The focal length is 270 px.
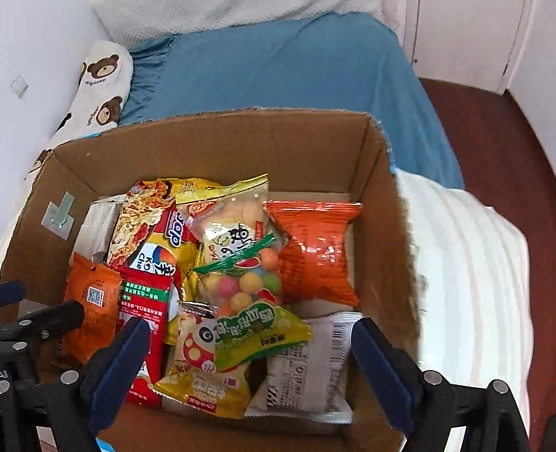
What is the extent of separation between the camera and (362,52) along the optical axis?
855 mm

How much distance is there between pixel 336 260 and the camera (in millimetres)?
207

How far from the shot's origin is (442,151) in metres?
0.656

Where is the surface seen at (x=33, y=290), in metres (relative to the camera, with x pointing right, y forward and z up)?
(-0.257, 0.193, -0.064)

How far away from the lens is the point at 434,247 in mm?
251

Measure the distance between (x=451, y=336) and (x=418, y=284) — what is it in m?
0.139

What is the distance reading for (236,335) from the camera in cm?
18.0

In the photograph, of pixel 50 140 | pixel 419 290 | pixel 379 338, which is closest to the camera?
pixel 379 338

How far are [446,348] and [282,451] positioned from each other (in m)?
0.175

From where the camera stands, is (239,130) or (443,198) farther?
(443,198)

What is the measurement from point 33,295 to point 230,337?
0.735 feet

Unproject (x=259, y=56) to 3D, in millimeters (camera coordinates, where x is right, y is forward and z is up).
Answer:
(-56, 950, 694)

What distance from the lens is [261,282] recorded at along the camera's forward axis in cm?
19.4

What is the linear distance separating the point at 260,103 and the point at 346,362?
2.731ft

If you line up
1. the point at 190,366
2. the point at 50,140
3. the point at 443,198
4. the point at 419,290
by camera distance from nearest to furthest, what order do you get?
the point at 419,290
the point at 190,366
the point at 443,198
the point at 50,140

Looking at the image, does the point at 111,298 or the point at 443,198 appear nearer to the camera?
the point at 111,298

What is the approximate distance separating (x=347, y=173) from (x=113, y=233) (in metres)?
0.248

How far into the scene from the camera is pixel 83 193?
27.3 centimetres

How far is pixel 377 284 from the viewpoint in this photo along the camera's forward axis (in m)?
0.184

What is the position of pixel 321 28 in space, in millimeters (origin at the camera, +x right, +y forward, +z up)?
(221, 976, 892)

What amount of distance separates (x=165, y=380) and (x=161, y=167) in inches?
7.86

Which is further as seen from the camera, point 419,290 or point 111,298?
point 111,298

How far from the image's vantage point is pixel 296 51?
3.029 feet
